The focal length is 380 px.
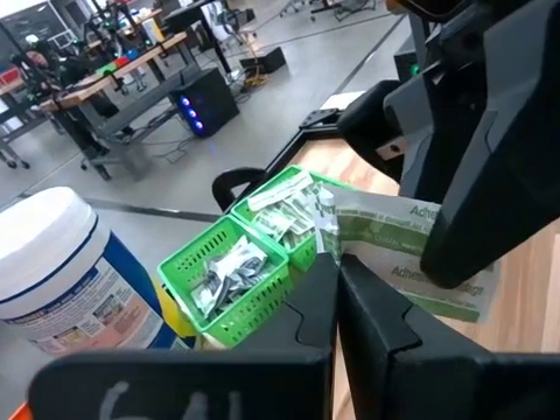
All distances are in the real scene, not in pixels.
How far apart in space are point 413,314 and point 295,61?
4813 mm

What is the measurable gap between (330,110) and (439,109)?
0.609 m

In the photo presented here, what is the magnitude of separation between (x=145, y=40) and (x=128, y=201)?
1.532 metres

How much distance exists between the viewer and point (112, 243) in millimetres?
339

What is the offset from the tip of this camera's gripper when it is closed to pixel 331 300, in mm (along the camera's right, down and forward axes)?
(-7, -2, -32)

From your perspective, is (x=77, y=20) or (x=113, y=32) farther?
(x=77, y=20)

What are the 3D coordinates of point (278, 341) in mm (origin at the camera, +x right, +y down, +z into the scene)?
(0, 21, 61)

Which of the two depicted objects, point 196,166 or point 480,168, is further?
point 196,166

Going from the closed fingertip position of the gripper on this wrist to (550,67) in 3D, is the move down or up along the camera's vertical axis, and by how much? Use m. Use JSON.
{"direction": "up", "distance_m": 0.056}

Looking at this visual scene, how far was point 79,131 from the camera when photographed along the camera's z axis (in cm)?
353.1

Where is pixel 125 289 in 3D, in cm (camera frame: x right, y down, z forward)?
(-13.3, 6.9, 33.6)

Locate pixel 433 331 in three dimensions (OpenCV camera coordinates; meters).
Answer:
(0.026, 0.021, 0.063)

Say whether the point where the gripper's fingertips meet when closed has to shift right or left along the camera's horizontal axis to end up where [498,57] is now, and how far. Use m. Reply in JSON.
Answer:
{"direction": "right", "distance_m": 0.044}

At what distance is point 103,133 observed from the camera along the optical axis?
326.6 centimetres

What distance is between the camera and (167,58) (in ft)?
12.685

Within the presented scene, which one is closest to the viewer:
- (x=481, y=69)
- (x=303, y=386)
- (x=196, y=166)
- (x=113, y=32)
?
(x=303, y=386)

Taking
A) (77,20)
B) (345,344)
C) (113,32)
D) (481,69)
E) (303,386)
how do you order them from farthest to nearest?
(77,20), (113,32), (481,69), (345,344), (303,386)

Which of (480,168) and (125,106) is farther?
(125,106)

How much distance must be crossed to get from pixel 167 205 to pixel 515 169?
291.2 cm

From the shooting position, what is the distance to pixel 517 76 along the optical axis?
9.6 centimetres

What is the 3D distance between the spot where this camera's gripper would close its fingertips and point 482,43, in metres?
0.107

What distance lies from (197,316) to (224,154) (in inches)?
113.40

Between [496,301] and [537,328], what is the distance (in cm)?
3.8

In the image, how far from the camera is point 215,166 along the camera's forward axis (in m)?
3.080

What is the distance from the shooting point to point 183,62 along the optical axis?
13.373 feet

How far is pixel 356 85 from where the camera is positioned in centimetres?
321.6

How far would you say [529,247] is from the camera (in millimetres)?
338
